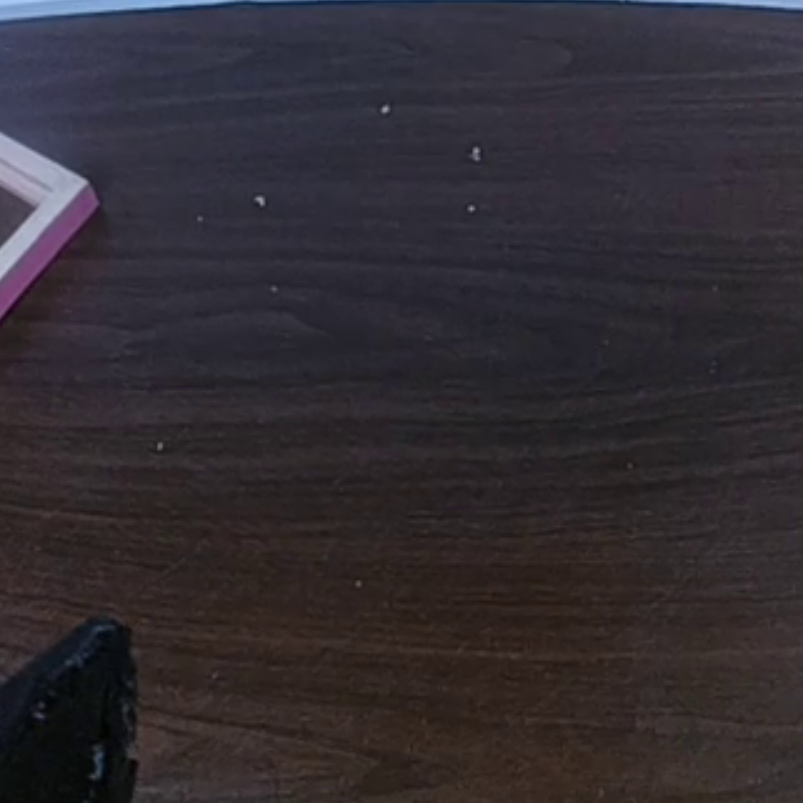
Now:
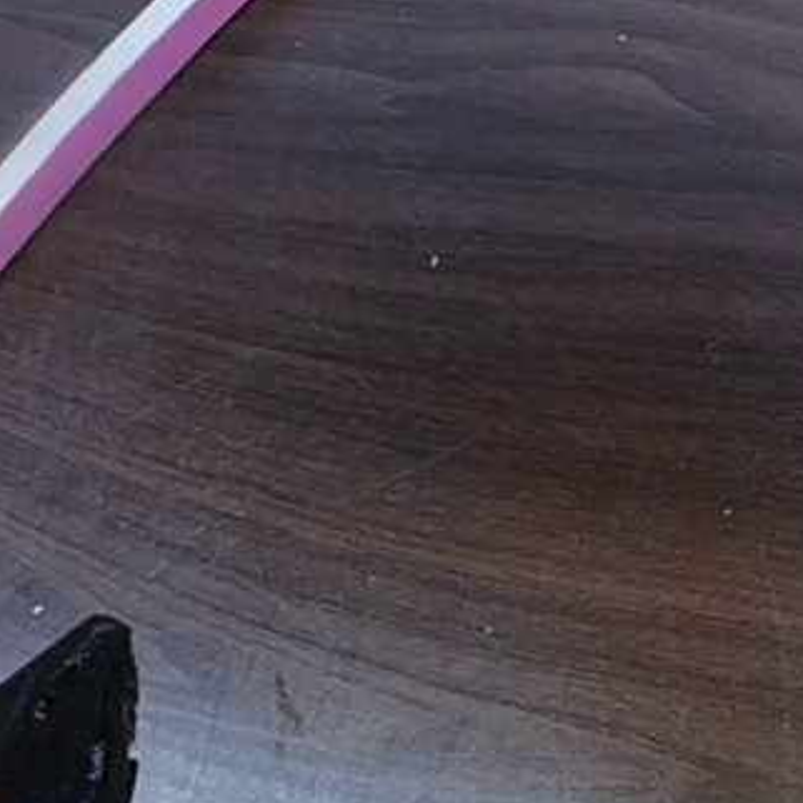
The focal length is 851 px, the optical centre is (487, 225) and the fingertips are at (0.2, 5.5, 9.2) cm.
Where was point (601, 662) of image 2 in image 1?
[289, 690]
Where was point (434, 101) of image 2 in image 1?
[155, 343]
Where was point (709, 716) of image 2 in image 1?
[368, 721]
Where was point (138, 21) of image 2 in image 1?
out of view
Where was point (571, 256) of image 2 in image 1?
[245, 434]
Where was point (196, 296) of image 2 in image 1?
[11, 482]
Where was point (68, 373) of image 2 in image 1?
out of view
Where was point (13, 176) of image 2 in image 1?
out of view
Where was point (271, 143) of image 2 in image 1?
[52, 379]
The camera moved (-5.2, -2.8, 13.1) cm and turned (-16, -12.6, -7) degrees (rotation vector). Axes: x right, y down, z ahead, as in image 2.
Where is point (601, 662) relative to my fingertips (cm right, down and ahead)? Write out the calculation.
Same point in image 1: (289, 690)
Lens distortion: too large to triangulate
Depth by eye: about 19.3 cm
Right of the camera: about 2.9 cm
Down from the camera: about 11.0 cm
From the fingertips = (right, down, depth) - fingertips = (2.9, 11.0, 19.3) - (0.2, 5.5, 9.2) = (2.7, 5.5, 10.1) cm
Between the fingers? no
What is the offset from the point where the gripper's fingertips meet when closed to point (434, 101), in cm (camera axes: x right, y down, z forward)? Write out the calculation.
Same point in image 1: (155, 343)
Lens distortion: too large to triangulate
Depth by eye: about 25.7 cm
Right of the camera = (x - centre x) * depth / focal length = (434 - 487) * 25.7 / 851 = -1.6 cm
Down from the camera = (y - centre y) * depth / focal length = (101 - 225) * 25.7 / 851 = -3.7 cm
From the fingertips = (right, down, depth) - fingertips = (-1.6, -3.7, 25.7) - (0.2, 5.5, 9.2) = (-1.8, -9.2, 16.5) cm
Between the fingers? no
